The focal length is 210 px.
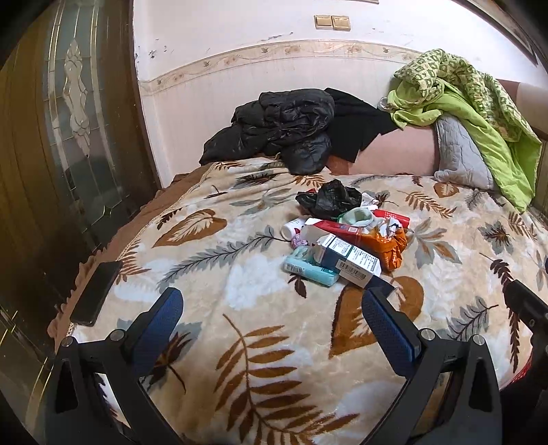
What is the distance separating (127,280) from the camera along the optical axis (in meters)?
0.303

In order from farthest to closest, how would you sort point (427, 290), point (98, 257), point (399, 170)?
point (399, 170) → point (98, 257) → point (427, 290)

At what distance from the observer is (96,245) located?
63.4 centimetres

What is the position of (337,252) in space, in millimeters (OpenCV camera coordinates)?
(79, 29, 247)

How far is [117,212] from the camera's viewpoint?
767mm

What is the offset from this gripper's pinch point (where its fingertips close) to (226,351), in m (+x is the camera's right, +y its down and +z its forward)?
(-0.050, 0.099, 0.067)

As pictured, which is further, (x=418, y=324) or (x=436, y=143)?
(x=436, y=143)

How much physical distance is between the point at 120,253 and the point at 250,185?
1.314 ft

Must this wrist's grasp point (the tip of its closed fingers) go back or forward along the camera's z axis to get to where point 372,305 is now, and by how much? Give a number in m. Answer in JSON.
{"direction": "back", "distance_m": 0.038}

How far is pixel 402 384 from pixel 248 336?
177 millimetres

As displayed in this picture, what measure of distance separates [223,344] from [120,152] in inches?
38.97

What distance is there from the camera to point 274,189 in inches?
22.51

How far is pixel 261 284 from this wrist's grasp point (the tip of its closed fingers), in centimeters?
16.0

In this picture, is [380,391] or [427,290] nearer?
[380,391]

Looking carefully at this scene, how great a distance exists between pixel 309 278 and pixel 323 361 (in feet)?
0.398

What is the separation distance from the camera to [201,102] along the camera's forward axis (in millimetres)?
888

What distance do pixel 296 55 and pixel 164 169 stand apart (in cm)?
92.7

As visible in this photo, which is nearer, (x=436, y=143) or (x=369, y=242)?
(x=369, y=242)

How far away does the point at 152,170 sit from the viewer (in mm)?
984

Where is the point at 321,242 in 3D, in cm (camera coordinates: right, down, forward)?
(6.1, 1.8, 26.2)

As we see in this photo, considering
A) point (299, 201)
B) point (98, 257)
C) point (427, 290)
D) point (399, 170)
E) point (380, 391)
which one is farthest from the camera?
point (399, 170)

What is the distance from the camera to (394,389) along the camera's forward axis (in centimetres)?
13.5

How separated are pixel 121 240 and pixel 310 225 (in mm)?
448

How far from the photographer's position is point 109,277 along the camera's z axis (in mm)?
306

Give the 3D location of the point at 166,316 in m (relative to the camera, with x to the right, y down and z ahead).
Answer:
(-0.051, 0.043, 0.087)

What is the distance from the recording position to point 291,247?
1.161 ft

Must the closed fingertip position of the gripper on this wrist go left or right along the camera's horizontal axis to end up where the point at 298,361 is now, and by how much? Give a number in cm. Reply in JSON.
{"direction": "right", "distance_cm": 2.6}
